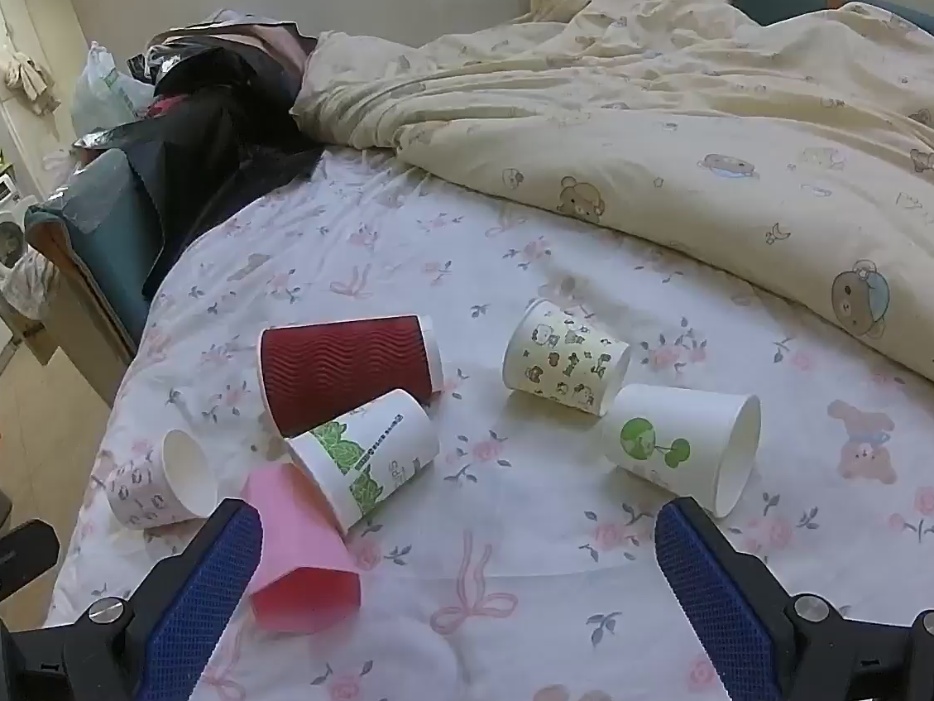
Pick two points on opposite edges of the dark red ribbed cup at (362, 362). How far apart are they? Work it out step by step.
Actual size ≈ 13.1 cm
Edge pixels: (261, 386), (436, 345)
Size in the image = √((436 − 261)² + (386 − 345)²) = 180 px
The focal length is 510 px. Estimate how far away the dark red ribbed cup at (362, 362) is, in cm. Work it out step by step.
Distance from the camera = focal length × actual size / size in the image = 510 × 13.1 / 180 = 37.1 cm
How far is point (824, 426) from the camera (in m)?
0.27
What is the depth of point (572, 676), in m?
0.22
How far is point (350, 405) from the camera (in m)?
0.36
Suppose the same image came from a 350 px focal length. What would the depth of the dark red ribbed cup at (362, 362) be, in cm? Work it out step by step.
Distance from the camera = focal length × actual size / size in the image = 350 × 13.1 / 180 = 25.5 cm
